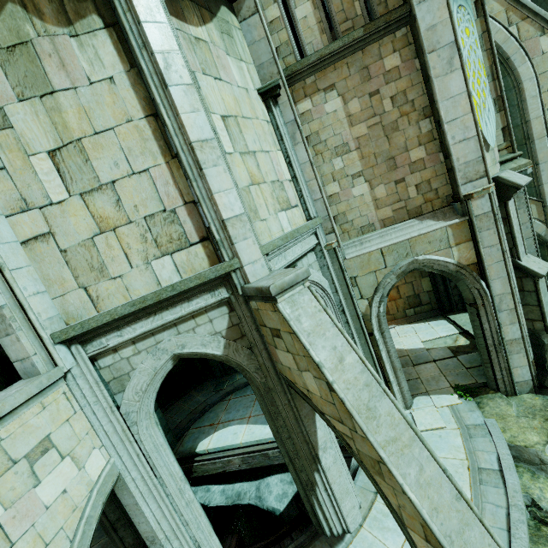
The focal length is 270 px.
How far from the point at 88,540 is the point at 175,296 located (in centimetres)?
404

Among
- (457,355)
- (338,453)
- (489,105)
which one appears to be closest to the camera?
(338,453)

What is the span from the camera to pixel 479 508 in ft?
20.1

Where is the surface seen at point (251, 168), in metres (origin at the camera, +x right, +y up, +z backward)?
(-0.53, 2.49, -6.45)

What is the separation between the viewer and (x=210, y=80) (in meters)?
5.90

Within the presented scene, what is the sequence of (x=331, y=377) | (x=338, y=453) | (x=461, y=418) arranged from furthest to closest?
(x=461, y=418) > (x=338, y=453) > (x=331, y=377)

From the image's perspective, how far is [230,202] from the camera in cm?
515

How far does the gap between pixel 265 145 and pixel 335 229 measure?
10.1 feet

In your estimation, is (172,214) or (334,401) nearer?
(334,401)

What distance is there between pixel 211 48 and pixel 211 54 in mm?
200

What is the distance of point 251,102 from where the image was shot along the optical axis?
7008mm

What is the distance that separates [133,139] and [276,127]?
13.3 ft

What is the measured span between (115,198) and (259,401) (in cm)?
508

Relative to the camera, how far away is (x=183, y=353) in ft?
18.2

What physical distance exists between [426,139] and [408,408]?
8507 millimetres

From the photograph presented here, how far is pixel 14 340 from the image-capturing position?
14.9 feet

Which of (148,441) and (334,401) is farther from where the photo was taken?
(148,441)

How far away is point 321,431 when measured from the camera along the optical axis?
6.20 m

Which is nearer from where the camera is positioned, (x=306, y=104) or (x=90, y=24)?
(x=90, y=24)

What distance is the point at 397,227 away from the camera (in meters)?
8.16

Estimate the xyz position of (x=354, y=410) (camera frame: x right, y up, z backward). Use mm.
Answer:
(1209, -2040, -4094)

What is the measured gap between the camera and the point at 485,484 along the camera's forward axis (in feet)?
21.3

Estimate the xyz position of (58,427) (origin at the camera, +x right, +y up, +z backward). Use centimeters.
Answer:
(-354, -253, -450)
